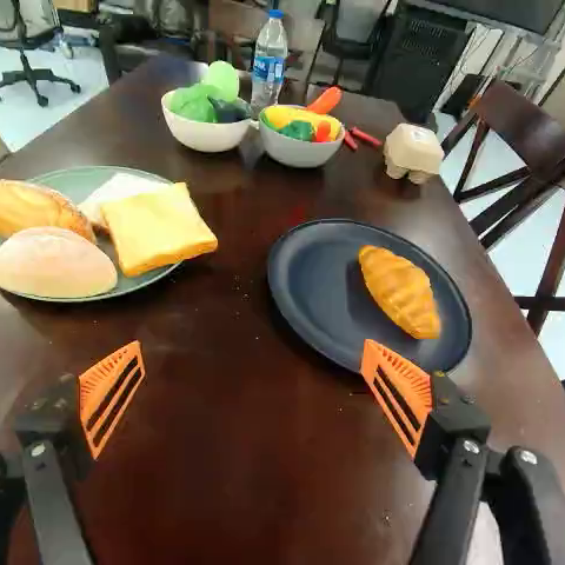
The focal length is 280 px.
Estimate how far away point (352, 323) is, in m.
0.326
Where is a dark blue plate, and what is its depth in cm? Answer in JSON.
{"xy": [324, 319], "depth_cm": 32.3}
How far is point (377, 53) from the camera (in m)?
2.629
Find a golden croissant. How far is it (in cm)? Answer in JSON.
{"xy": [400, 293], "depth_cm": 32.6}
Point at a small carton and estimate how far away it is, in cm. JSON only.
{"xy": [414, 152], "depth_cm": 53.8}
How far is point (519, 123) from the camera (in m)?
0.571
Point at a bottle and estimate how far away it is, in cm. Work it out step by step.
Pixel: (267, 60)
Endpoints: (253, 61), (285, 66)
Size in pixels = √((285 - 253)² + (66 - 61)²) = 32 px
Actual size ≈ 6.3 cm
Distance = focal length × actual size / size in pixels = 280 × 6.3 / 32 = 55.1 cm
